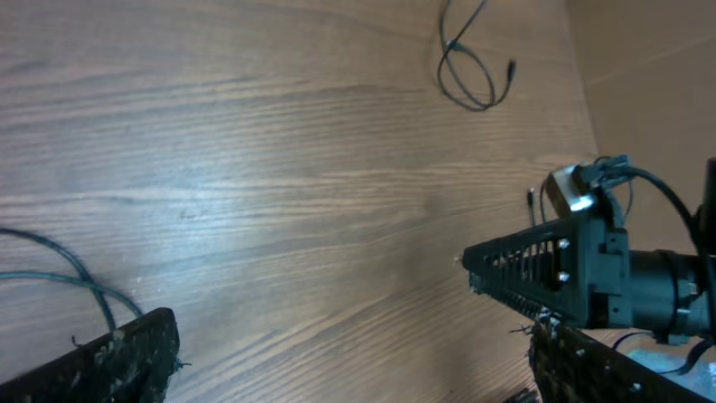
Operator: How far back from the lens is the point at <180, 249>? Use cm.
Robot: 35.1 cm
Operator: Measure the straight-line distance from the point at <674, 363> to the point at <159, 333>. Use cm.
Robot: 101.7 cm
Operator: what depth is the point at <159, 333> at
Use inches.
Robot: 3.4 in
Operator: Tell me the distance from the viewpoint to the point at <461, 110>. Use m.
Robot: 0.597 m
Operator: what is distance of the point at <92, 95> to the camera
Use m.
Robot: 0.332 m
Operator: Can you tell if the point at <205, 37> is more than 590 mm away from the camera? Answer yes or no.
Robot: no
